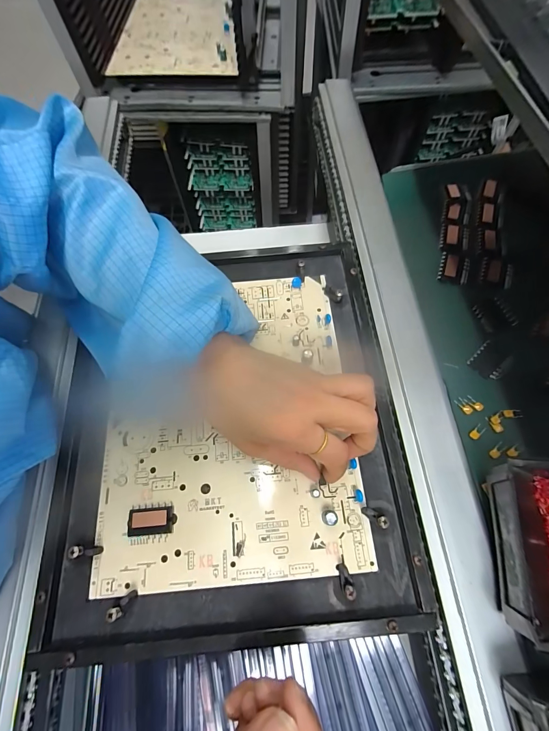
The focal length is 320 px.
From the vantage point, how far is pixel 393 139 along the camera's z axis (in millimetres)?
651

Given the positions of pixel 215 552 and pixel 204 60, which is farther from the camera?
pixel 204 60

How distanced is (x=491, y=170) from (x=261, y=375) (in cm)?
36.0

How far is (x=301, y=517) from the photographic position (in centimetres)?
24.7

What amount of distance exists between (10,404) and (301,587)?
23.0cm

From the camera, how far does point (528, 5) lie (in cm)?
21.4

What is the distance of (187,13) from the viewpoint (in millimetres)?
572

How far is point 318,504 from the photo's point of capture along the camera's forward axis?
0.25 meters

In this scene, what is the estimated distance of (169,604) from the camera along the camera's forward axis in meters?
0.23

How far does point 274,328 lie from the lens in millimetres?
313

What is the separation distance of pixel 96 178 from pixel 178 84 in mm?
416

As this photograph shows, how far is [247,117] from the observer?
0.51 meters

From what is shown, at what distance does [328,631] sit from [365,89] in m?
0.69

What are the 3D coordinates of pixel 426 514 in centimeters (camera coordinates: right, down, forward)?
(11.6, 11.3, 24.5)

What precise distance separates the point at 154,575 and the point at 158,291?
7.97 inches

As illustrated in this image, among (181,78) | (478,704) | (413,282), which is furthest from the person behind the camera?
(181,78)

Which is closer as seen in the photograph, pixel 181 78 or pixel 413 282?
pixel 413 282

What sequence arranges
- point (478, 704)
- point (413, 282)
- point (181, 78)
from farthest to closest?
point (181, 78) → point (413, 282) → point (478, 704)

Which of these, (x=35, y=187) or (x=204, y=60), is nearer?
(x=35, y=187)

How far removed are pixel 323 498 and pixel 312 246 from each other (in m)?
0.24

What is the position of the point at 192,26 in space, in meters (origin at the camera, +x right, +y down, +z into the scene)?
(-0.141, -0.584, 0.554)

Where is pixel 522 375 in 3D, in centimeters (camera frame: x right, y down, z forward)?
(21.4, 0.9, 27.8)

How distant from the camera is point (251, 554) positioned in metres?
0.24
